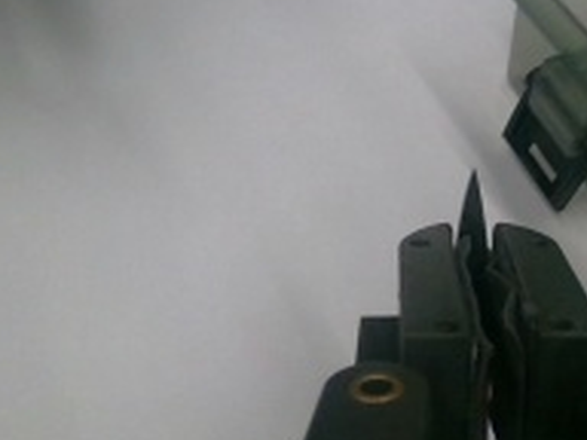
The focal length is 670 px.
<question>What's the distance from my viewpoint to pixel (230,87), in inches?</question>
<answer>Close to 8.0 inches.</answer>
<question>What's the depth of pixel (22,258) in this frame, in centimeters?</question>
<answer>17.8 centimeters or so.</answer>
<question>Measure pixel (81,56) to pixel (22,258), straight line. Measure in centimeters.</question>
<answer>approx 7.2 centimeters</answer>
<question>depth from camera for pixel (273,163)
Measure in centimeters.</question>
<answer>18.6 centimeters or so.</answer>
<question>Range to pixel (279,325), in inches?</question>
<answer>About 6.2 inches.</answer>
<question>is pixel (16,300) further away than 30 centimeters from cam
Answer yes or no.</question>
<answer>no</answer>
